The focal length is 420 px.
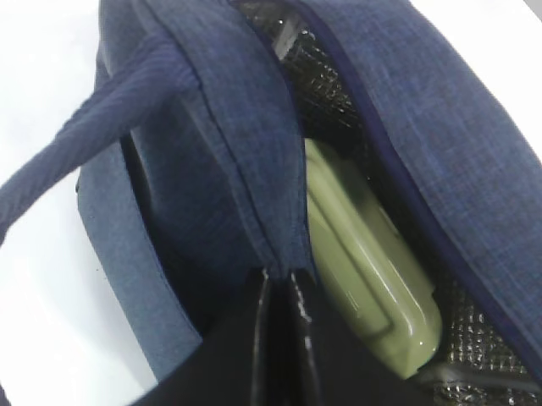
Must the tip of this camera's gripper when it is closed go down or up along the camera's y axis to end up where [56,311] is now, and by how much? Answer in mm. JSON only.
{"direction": "down", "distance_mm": 36}

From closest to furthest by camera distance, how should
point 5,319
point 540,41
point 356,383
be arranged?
point 356,383 → point 5,319 → point 540,41

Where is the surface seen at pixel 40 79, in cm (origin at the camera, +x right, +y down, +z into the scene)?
(-15.7, -7.5, 28.6)

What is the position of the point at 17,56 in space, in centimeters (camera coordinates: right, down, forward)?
(-17.3, -9.1, 28.7)

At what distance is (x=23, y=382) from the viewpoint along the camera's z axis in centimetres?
21.5

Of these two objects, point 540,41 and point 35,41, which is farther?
point 540,41

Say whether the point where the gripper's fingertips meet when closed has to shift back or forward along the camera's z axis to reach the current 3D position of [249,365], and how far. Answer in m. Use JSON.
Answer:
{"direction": "back", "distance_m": 0.042}

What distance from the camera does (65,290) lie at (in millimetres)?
239

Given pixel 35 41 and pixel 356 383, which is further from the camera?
pixel 35 41

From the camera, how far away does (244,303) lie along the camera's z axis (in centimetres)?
10.3

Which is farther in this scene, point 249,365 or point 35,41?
point 35,41

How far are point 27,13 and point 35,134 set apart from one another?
102 mm

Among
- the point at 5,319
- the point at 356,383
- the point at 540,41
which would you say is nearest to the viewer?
the point at 356,383

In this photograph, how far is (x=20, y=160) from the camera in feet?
0.853

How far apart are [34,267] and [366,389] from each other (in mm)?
227

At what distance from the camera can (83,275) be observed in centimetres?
24.6

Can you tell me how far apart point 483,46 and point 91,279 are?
1.571 feet

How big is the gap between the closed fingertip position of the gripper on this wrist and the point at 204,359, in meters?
0.043

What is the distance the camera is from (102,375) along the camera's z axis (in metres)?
0.229

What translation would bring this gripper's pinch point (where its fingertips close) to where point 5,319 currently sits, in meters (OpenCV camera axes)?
(-0.144, 0.038, 0.104)

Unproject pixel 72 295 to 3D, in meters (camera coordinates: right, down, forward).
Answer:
(-0.113, 0.061, 0.239)

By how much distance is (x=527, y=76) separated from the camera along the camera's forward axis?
49.2cm

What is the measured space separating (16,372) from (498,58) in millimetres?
538

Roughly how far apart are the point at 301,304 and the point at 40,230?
20.6 cm

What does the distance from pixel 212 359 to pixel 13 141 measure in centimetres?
24.4

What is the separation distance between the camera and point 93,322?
0.780 feet

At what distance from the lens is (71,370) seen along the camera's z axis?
0.737 ft
